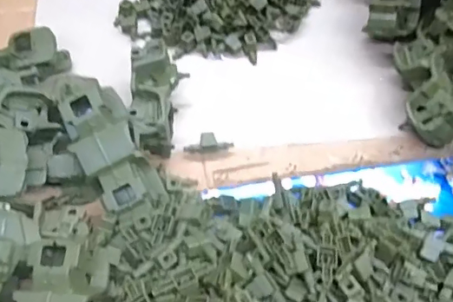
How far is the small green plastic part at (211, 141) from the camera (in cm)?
68.6
